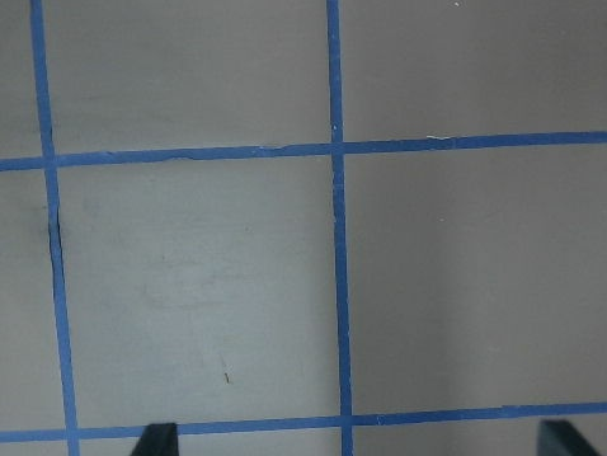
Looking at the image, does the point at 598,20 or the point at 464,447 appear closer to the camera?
the point at 598,20

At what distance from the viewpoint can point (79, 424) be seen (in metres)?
0.518

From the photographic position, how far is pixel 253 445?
521 millimetres

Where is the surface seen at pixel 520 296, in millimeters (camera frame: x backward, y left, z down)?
(-508, -188, 59)

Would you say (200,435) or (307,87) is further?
(200,435)

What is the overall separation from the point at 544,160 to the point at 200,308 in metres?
0.319

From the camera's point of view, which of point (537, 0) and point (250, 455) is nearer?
point (537, 0)

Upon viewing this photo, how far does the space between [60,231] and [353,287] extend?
0.831ft

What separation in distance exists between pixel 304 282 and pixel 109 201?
0.178 metres

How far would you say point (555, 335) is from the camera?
0.512m

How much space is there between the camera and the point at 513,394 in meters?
0.517

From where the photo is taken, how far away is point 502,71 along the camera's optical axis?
48.6cm

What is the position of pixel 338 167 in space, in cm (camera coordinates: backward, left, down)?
(-49.4, -2.9, -5.1)

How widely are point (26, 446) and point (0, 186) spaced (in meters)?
0.229

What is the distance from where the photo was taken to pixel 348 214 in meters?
0.499

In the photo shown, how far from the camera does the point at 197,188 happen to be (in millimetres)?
495

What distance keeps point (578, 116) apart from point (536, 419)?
0.267m

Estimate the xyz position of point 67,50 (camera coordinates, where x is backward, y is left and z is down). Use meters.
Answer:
(-0.482, 0.193, -0.146)

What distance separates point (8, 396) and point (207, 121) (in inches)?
11.65

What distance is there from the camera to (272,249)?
1.646 ft

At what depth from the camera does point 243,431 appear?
1.704 feet
